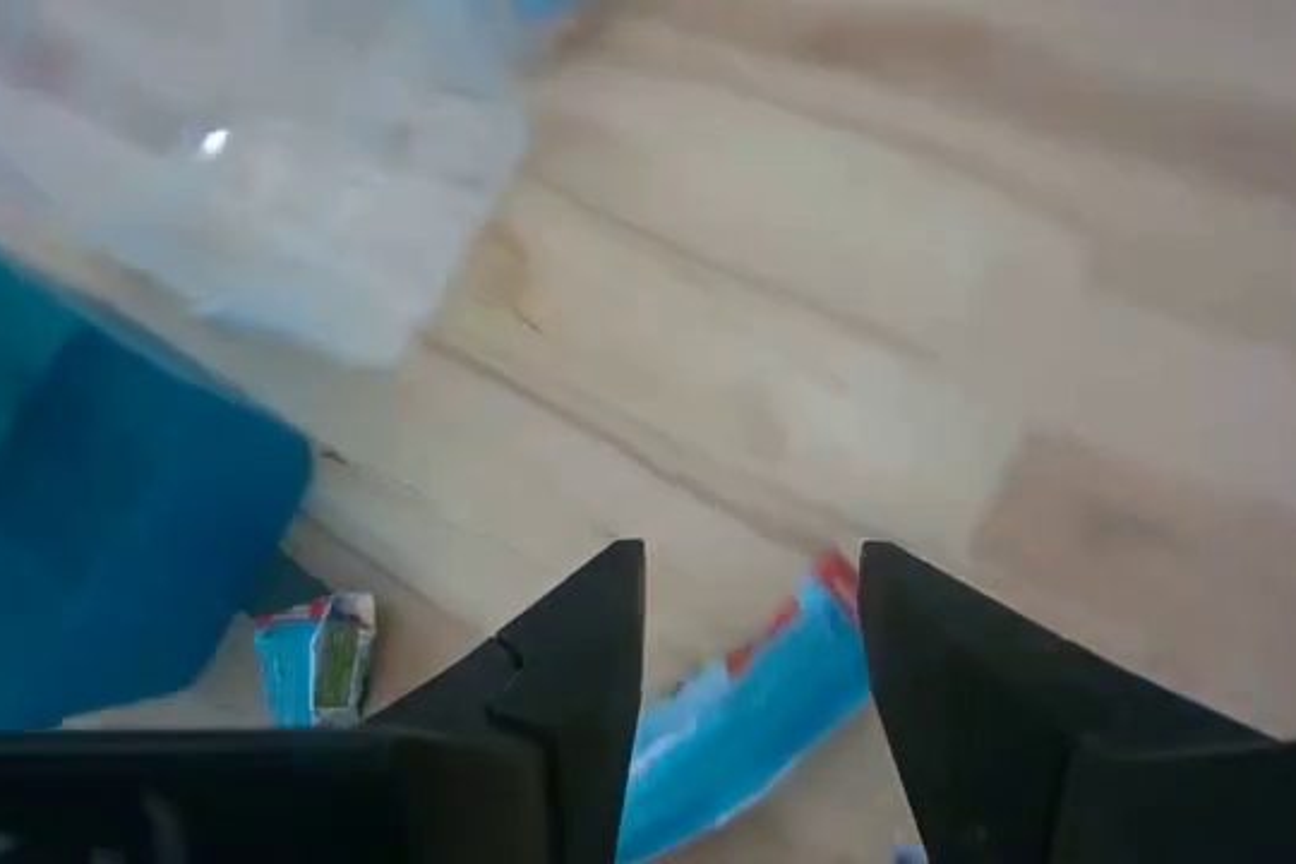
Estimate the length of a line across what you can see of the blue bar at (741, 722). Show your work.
True size: about 3.7 cm
Opposite edges: (698, 672), (786, 774)
Apparent size = sqrt((786 - 698)^2 + (774 - 672)^2) = 135 px
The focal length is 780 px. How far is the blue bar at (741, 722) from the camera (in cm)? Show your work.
Distance from the camera = focal length * true size / apparent size = 780 * 3.7 / 135 = 21.4 cm
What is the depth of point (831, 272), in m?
0.262
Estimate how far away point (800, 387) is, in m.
0.255
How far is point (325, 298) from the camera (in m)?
0.325
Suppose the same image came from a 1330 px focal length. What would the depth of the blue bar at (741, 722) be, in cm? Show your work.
Distance from the camera = focal length * true size / apparent size = 1330 * 3.7 / 135 = 36.5 cm
